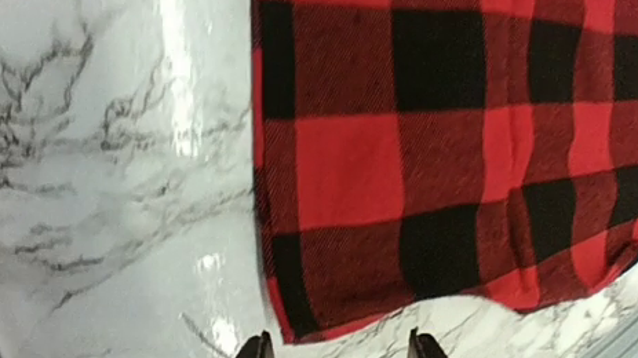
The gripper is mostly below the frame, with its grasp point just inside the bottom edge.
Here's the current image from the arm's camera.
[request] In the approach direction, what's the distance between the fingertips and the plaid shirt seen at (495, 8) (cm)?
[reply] 12.0 cm
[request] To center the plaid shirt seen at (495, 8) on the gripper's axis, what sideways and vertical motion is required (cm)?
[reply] Right by 6.4 cm; up by 5.2 cm
